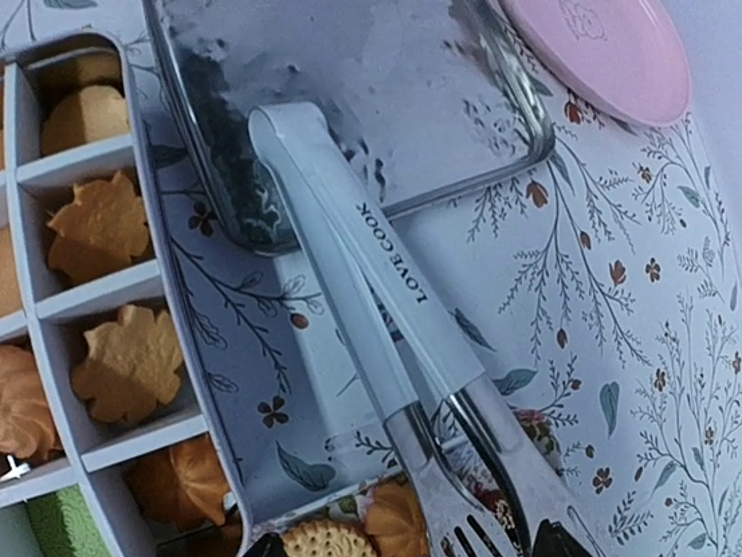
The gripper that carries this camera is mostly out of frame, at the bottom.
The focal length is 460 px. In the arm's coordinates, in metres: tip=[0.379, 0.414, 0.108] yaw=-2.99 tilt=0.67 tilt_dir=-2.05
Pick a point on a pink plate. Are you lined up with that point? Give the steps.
Pink plate: at (615, 50)
Where the gripper would land, going straight down: (314, 466)
Gap right in the picture ~ 0.216 m
Gap up in the picture ~ 0.267 m
Picture right, in the arm's axes = (cos(yaw), sin(yaw)) = (cos(-2.99), sin(-2.99)) = (-0.989, -0.151)
Picture up, in the arm's axes = (-sin(yaw), cos(yaw)) = (0.151, -0.989)
Move = gap right * picture right + gap up * picture up = 0.216 * (-0.989, -0.151) + 0.267 * (0.151, -0.989) = (-0.173, -0.297) m
Goal = tip + move = (0.379, 0.414) + (-0.173, -0.297) = (0.206, 0.117) m
Length of the move = sqrt((-0.173)**2 + (-0.297)**2) = 0.344 m
Lined up (within 0.02 m)? 0.344 >= 0.02, so no
